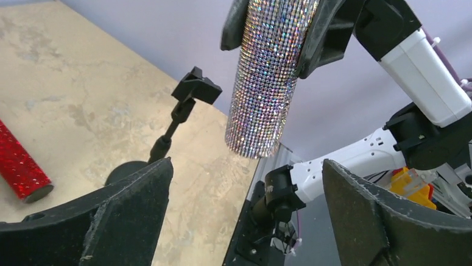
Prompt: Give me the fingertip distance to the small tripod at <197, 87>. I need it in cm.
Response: About 20.9cm

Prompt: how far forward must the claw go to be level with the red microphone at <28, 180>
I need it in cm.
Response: About 10.2cm

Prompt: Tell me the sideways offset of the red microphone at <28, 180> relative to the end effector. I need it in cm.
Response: Left: 32.1cm

